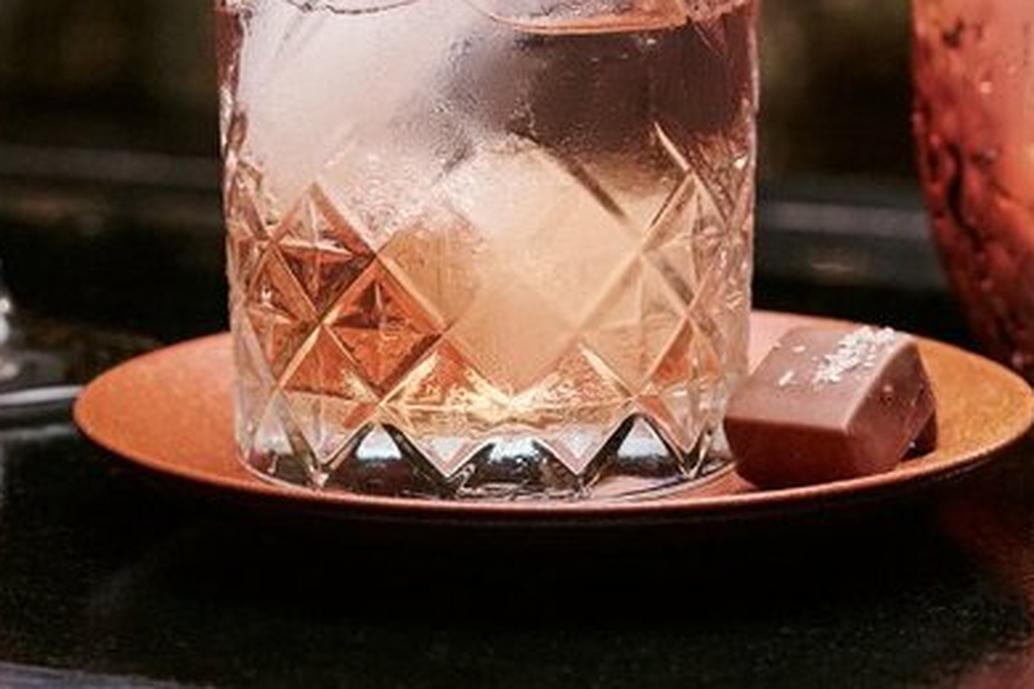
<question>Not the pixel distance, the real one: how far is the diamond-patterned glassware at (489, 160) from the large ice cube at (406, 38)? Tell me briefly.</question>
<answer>Approximately 2.1 cm.</answer>
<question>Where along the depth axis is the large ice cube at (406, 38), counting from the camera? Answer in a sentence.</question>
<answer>It's about 78.3 cm away.</answer>
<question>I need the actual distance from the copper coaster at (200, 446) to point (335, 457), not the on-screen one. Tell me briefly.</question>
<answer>Somewhere around 3.1 cm.</answer>
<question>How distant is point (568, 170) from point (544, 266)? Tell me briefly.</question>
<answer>Roughly 1.4 cm.</answer>
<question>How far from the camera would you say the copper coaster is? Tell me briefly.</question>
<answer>Around 81.0 cm.</answer>
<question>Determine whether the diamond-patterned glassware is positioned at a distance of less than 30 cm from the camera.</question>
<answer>no</answer>
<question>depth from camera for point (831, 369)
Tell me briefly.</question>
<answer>Close to 78.4 cm.</answer>
